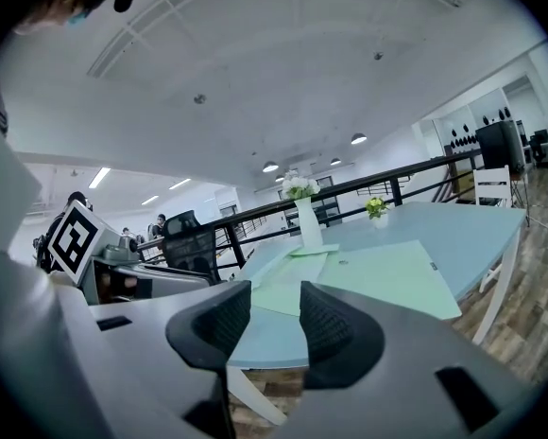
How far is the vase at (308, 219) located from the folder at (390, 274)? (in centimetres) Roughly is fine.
About 40 cm apart.
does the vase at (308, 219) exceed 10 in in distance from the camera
Yes
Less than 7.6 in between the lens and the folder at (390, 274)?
No
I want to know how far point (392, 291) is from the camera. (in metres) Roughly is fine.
0.24 m or so.
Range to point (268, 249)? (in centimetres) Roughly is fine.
About 85 cm from the camera.
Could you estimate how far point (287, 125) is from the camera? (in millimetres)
I'd estimate 3753 mm.
